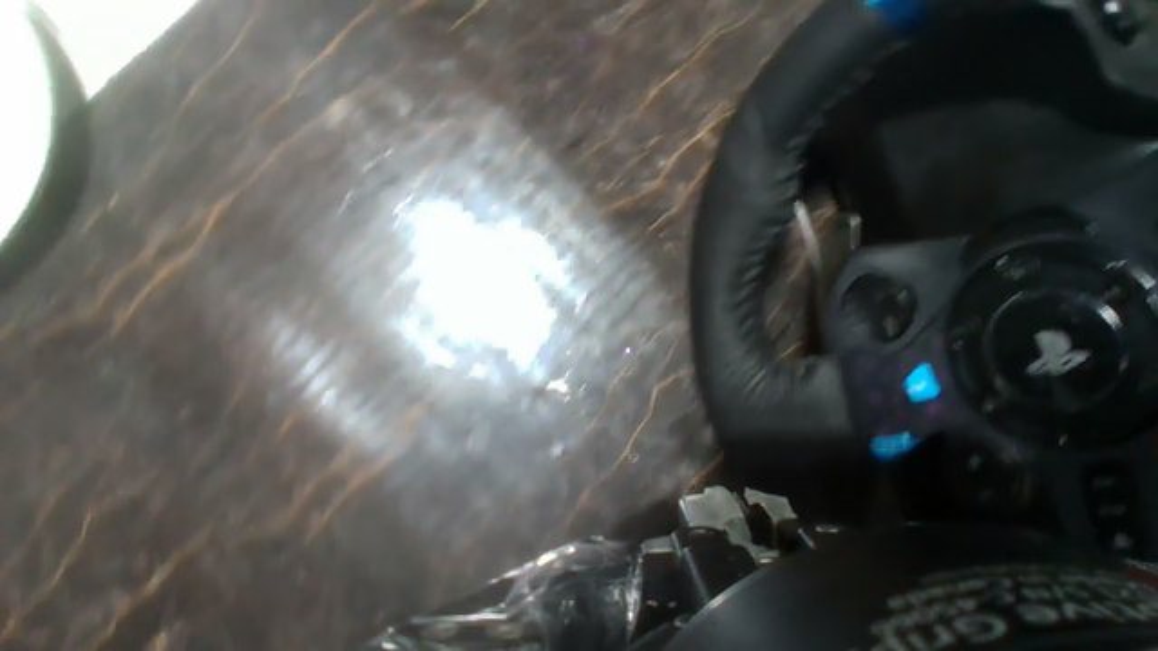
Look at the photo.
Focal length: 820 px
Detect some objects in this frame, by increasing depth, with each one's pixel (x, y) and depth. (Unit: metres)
1. black racing steering wheel: [1028, 342], 0.272 m
2. white round object: [26, 109], 0.406 m

